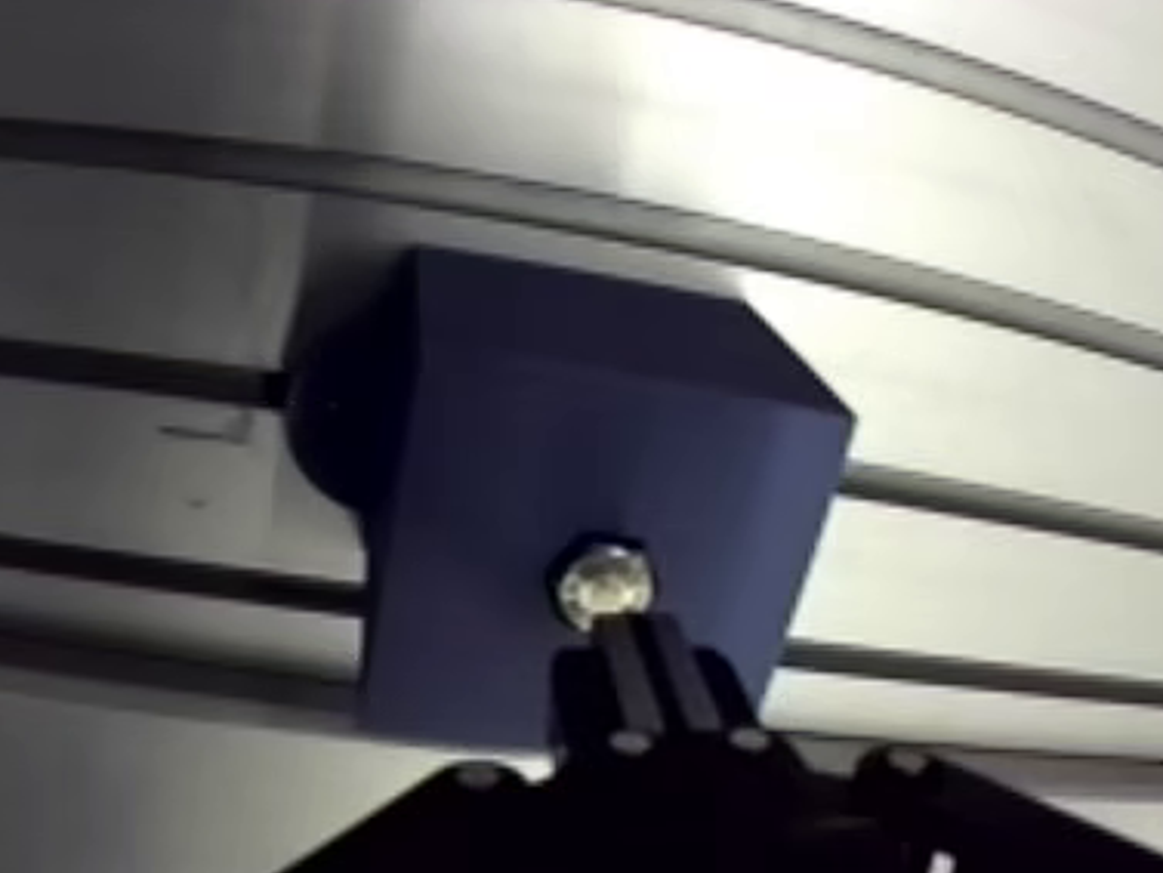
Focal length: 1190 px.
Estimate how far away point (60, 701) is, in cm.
28.3
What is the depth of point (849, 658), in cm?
30.0
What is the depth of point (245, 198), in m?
0.238
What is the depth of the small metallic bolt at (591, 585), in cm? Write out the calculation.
Real size ≈ 1.6 cm
Endpoints: (557, 597), (648, 567)
Size in pixels = sqrt((648 - 557)^2 + (597 - 567)^2) = 96 px
Depth = focal length * real size / size in pixels = 1190 * 1.6 / 96 = 19.8 cm
